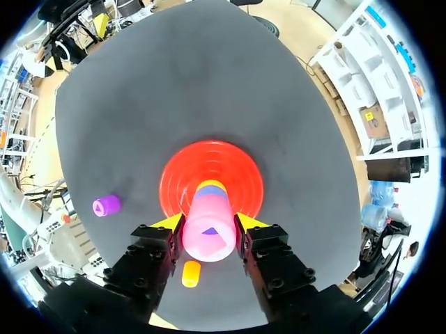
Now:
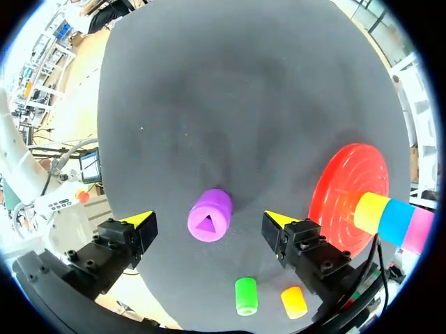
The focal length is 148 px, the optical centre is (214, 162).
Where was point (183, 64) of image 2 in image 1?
[90, 131]
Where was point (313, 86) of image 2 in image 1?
[150, 119]
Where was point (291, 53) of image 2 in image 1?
[139, 99]
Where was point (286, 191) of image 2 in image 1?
[141, 190]
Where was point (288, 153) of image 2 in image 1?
[137, 169]
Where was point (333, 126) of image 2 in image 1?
[166, 141]
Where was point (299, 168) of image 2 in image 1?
[145, 176]
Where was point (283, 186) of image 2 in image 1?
[139, 188]
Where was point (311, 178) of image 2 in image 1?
[154, 180]
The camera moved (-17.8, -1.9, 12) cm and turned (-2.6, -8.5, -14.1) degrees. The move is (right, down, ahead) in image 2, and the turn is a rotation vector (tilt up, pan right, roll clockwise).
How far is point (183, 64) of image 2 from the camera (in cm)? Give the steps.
Same point in image 1: (90, 131)
Lens distortion: too large to triangulate
Depth ≈ 15.5 cm
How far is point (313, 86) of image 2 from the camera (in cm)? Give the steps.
Same point in image 1: (150, 119)
Lens distortion: too large to triangulate
Depth ≈ 13.4 cm
